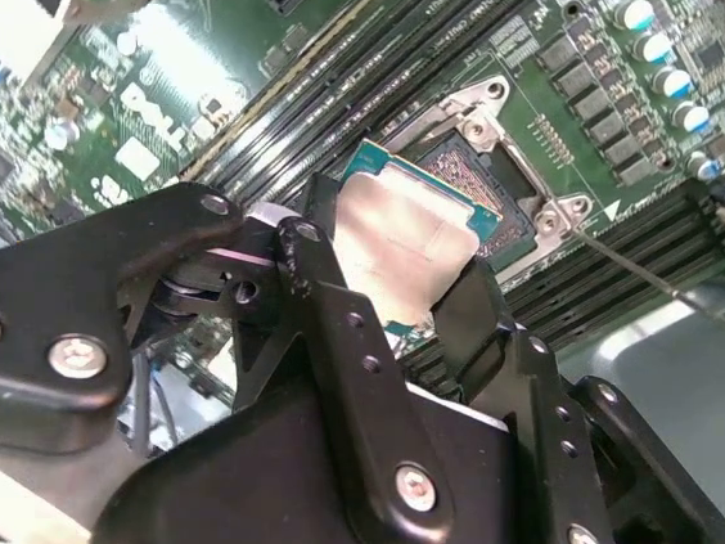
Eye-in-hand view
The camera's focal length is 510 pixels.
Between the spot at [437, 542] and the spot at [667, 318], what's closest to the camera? spot at [437, 542]
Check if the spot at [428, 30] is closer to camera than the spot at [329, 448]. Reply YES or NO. NO
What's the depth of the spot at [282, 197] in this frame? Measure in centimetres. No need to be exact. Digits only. 20
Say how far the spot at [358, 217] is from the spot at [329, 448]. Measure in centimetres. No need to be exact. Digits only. 8
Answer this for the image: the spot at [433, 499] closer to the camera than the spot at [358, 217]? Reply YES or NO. YES
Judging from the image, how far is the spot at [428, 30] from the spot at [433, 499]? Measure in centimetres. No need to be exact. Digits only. 15
